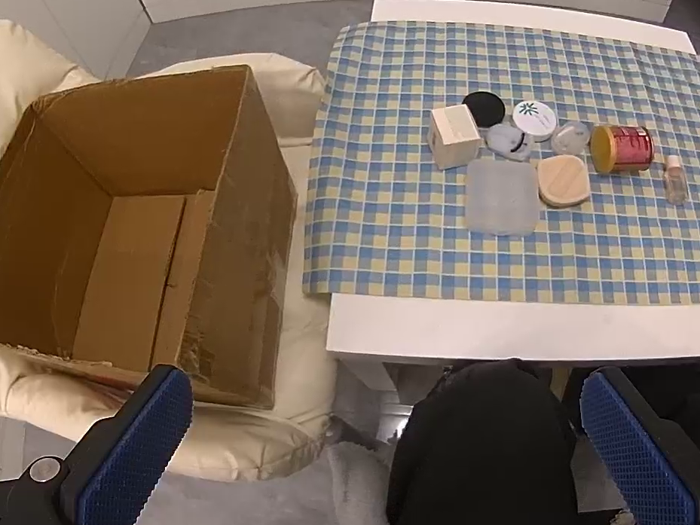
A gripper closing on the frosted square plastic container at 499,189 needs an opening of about 83 mm.
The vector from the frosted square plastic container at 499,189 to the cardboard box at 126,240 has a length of 487 mm.
